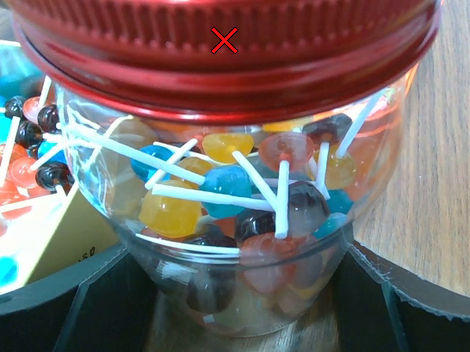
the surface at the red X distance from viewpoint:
1.7 inches
